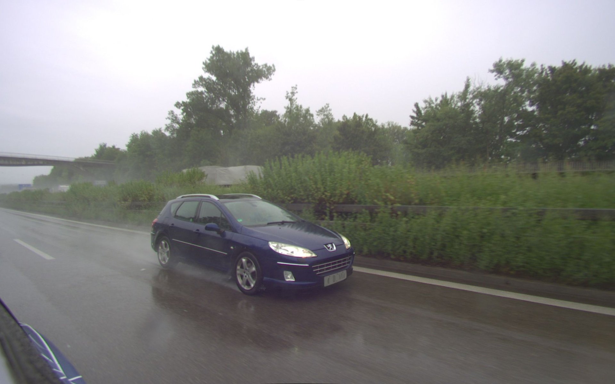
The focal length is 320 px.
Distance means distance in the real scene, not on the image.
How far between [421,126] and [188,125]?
208 feet

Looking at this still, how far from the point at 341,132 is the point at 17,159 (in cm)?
8372

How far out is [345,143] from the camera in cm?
3296

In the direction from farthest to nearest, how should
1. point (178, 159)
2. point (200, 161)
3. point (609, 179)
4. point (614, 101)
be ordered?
point (178, 159) > point (200, 161) > point (614, 101) > point (609, 179)

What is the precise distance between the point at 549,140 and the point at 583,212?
21786mm

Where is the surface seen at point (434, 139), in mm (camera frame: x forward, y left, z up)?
(27808, -11469, 4375)

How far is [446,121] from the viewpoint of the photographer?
25749mm

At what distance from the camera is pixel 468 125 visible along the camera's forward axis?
26970 mm

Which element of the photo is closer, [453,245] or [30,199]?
[453,245]

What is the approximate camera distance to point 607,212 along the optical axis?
4900 mm

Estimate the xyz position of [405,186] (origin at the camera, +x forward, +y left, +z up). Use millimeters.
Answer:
(7504, -2410, 112)

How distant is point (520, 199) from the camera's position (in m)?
5.93

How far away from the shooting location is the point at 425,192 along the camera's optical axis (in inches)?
287

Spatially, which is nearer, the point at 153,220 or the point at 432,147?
the point at 153,220

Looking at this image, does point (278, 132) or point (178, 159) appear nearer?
point (278, 132)

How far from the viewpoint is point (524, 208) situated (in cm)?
547

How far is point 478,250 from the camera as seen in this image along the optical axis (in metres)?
5.78

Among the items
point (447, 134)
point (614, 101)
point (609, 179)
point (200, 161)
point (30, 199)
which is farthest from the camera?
point (200, 161)

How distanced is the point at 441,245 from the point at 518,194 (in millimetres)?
1662

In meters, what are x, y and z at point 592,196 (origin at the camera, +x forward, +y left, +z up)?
(5.83, -5.29, -0.10)

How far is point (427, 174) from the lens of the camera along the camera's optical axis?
23.8 ft

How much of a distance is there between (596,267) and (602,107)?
23.0 m

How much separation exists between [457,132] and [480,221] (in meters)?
23.4
